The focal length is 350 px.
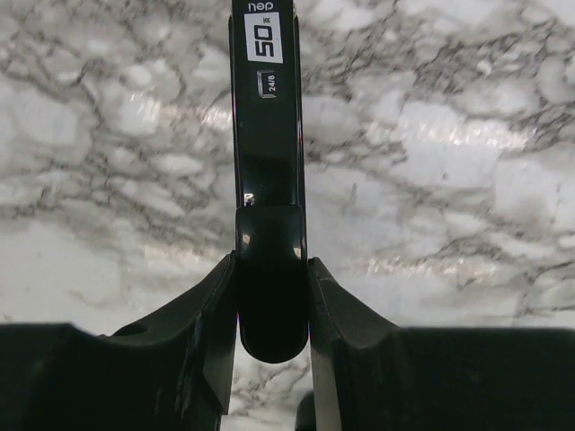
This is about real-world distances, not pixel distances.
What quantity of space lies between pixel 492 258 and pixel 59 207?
0.770ft

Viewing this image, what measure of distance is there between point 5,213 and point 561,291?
30.8cm

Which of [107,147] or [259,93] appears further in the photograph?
[107,147]

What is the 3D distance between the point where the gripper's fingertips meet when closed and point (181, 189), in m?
0.07

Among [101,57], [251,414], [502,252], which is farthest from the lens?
[502,252]

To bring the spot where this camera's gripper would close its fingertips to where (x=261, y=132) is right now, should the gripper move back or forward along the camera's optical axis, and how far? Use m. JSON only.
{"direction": "back", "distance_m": 0.018}

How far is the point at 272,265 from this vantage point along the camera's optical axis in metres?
0.13

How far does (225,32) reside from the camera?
0.16 metres

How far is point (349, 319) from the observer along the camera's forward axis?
0.268ft

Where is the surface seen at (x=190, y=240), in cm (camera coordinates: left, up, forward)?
(5.3, -1.1, 18.8)

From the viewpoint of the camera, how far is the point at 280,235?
13.0cm

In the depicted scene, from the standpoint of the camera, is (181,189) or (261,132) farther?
(181,189)

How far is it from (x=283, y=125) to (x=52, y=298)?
0.17 m

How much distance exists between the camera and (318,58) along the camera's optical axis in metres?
0.17

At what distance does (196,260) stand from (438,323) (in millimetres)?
142

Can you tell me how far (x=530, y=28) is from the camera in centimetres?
16.5

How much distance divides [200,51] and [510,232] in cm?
18.6

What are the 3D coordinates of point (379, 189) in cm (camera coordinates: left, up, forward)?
(-4.7, 1.6, 18.3)

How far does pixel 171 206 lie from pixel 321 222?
7.9cm

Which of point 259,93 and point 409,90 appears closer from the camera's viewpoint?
point 259,93

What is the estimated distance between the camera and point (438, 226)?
0.19 metres

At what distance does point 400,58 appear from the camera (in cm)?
16.8

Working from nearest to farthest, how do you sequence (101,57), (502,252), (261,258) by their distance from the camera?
(261,258), (101,57), (502,252)

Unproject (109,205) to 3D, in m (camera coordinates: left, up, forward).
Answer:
(0.095, 0.008, 0.183)

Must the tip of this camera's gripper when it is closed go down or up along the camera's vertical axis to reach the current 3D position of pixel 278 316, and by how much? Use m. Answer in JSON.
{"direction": "down", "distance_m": 0.018}

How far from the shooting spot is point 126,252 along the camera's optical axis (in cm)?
18.9

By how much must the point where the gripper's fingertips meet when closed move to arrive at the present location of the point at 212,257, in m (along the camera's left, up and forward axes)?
(0.036, -0.002, 0.042)
